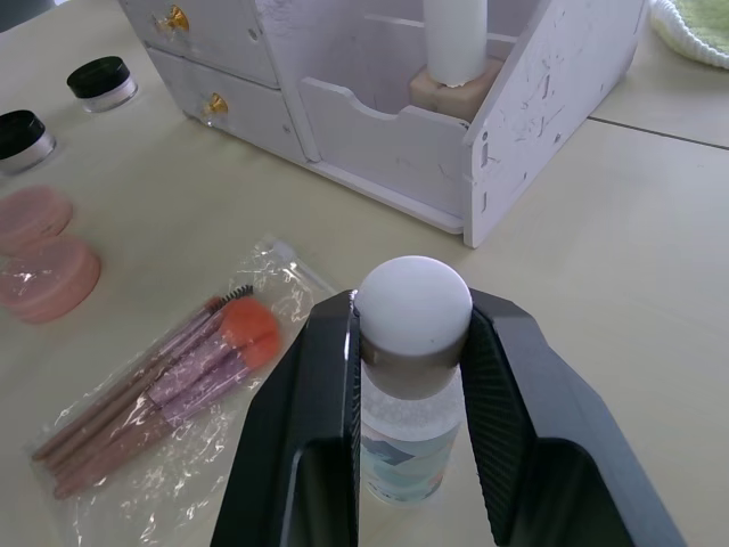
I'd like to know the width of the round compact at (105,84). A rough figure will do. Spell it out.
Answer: forty-nine millimetres
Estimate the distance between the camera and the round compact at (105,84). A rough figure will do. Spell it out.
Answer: three hundred ninety-five millimetres
